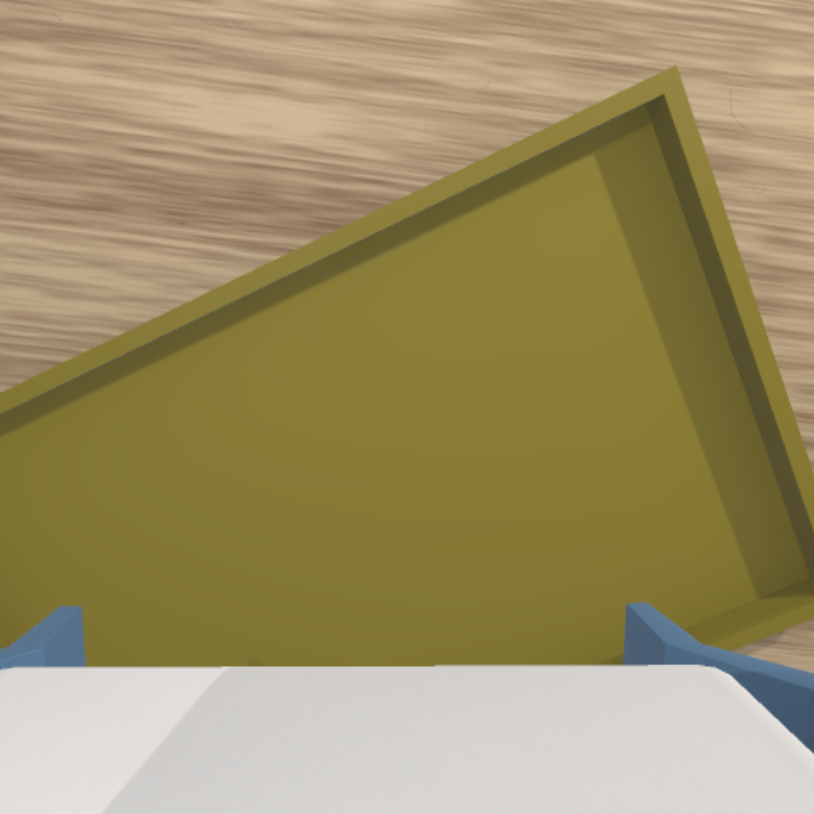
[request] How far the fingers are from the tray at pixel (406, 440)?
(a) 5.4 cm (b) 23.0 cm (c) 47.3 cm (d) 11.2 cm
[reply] d
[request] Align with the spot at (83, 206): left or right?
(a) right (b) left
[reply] b
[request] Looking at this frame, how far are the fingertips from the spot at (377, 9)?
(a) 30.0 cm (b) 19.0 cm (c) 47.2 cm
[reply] b
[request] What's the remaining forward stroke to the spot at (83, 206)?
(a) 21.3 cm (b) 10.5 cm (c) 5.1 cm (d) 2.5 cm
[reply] b
